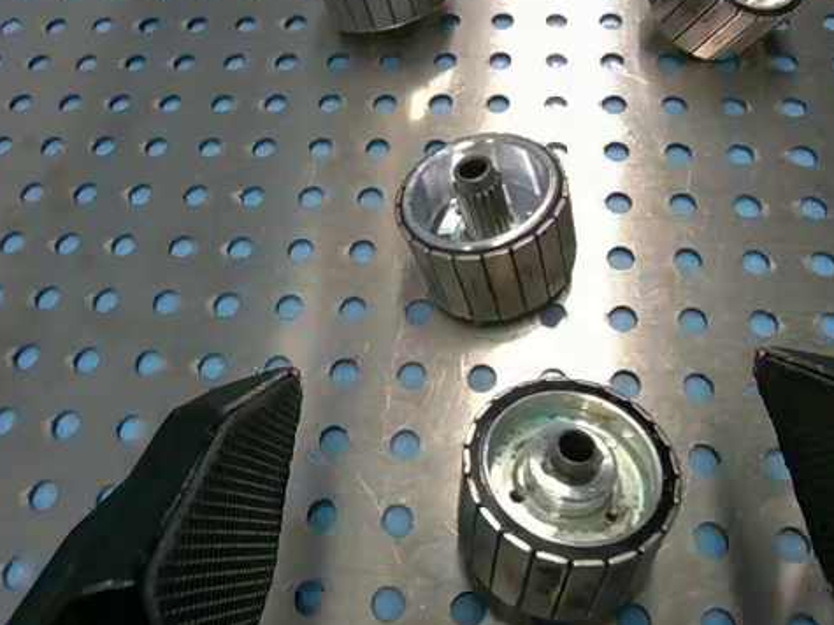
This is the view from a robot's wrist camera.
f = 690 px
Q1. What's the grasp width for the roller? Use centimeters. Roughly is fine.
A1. Side to side, the width of the roller is about 3 centimetres.

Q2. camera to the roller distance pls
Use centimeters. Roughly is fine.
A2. The camera sees the roller at a depth of 11 centimetres.

